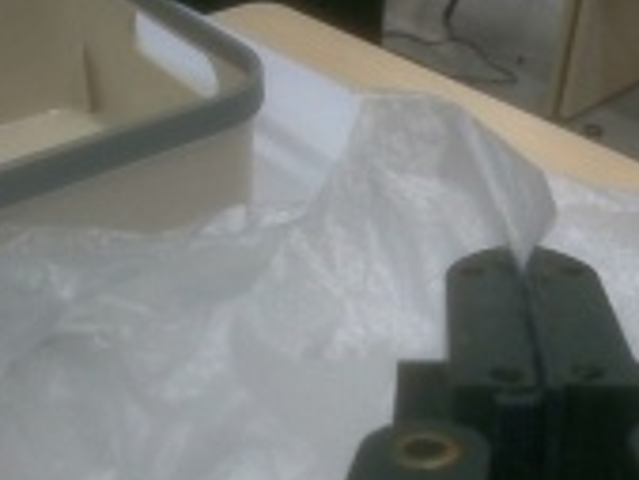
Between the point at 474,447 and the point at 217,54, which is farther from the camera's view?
the point at 217,54

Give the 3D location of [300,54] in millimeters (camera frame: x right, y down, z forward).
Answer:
(-11, -138, 625)

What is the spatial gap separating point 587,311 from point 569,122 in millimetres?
1936

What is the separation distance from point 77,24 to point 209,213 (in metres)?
0.175

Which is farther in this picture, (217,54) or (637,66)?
(637,66)

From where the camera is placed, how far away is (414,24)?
2.340 m

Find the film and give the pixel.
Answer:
(444, 187)

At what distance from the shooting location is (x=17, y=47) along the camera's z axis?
0.477m

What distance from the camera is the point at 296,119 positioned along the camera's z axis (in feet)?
1.653

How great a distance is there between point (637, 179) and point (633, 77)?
1.715 meters

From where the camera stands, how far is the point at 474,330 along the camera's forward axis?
3.47 inches

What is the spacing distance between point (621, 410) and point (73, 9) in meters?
0.457

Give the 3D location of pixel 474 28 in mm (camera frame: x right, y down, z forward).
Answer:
(446, -603, 2319)

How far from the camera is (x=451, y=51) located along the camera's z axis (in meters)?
2.213

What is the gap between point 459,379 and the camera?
3.10 inches

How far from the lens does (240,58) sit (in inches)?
15.04

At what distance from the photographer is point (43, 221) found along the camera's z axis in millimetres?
316

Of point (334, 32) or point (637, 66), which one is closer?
point (334, 32)
